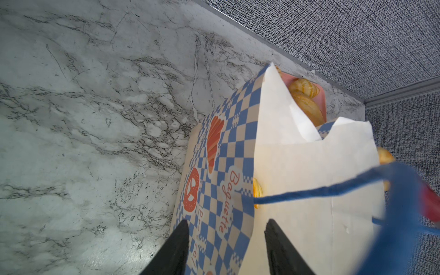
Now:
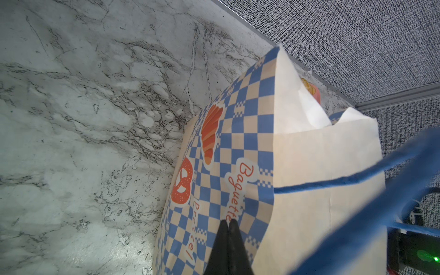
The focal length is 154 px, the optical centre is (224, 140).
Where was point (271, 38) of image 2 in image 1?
[271, 41]
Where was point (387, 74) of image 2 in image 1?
[395, 68]
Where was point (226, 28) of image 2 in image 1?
[226, 37]
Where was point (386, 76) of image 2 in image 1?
[394, 69]
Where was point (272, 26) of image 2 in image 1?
[272, 30]
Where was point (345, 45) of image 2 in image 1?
[348, 43]
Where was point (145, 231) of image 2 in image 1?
[156, 235]
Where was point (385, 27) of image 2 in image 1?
[388, 22]
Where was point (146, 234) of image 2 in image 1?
[158, 238]
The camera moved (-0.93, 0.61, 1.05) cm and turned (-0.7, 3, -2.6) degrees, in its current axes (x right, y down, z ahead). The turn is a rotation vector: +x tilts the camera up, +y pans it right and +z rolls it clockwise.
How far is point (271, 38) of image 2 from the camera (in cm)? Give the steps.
In image 1: (271, 41)
Lens distortion: small, but non-square pixels can throw off triangulation
Estimated depth ~ 48.4 cm
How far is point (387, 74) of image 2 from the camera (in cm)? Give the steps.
In image 1: (395, 68)
Lens distortion: small
Corrected for the turn = (395, 68) rotated by (0.7, -3, 2.6) degrees = (382, 77)
Shift in x = 382 - 387 = -5 px, too small to triangulate
Estimated depth ~ 55.1 cm
